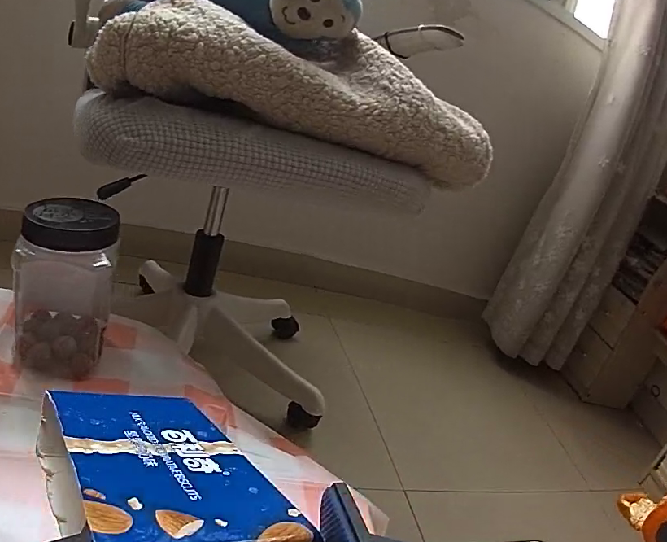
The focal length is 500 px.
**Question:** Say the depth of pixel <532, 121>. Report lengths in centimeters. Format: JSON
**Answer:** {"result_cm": 147}

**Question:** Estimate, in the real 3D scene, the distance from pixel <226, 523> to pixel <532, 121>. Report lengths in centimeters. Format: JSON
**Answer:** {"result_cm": 163}

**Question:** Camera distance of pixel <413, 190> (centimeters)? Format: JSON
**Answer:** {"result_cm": 67}

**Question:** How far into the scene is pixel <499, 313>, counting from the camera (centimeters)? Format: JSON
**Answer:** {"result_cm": 151}

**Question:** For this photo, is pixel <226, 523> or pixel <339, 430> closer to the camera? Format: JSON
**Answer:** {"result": "pixel <226, 523>"}

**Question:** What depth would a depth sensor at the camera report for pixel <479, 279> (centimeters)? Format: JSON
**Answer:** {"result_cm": 167}

